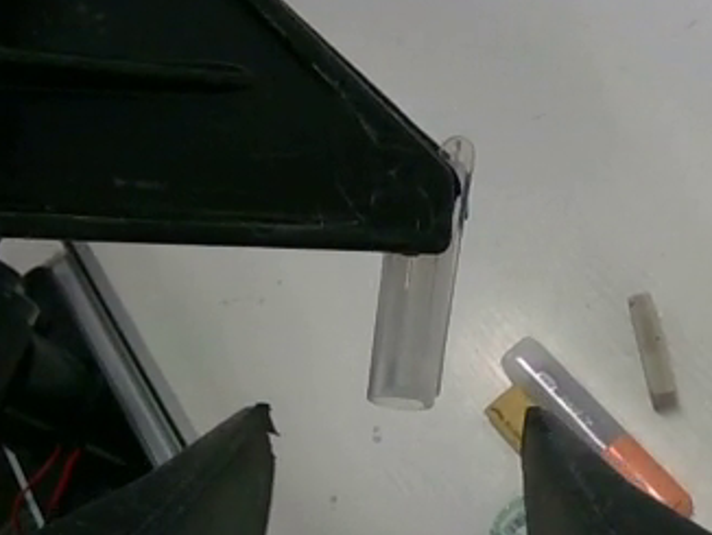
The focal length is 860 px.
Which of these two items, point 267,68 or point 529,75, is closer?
point 267,68

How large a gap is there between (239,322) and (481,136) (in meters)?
0.183

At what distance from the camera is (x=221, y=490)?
0.370ft

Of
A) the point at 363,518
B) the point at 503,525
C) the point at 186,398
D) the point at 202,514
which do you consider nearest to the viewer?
the point at 202,514

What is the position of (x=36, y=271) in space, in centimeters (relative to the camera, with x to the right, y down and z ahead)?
(-21.0, 0.4, 58.3)

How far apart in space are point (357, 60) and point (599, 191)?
7.75 inches

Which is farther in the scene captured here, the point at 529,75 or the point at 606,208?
the point at 529,75

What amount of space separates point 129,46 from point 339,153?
3.3cm

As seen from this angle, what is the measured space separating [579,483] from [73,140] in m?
0.084

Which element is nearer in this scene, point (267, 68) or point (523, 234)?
point (267, 68)

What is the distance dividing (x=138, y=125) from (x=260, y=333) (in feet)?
1.276

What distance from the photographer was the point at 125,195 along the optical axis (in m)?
0.126

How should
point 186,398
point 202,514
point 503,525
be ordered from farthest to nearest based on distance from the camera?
point 186,398
point 503,525
point 202,514

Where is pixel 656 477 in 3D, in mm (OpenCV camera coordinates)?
(140, 97, 384)

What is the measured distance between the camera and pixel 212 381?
1.658 ft

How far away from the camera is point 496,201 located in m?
0.496

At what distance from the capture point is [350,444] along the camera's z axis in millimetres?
457

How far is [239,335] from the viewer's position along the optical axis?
1.684 feet

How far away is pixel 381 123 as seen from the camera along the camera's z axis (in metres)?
0.127

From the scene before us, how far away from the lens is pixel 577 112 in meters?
0.505

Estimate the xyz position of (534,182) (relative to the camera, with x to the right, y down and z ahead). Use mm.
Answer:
(103, -49, 493)

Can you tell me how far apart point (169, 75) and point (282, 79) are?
16 mm

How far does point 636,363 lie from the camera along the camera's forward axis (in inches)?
16.68
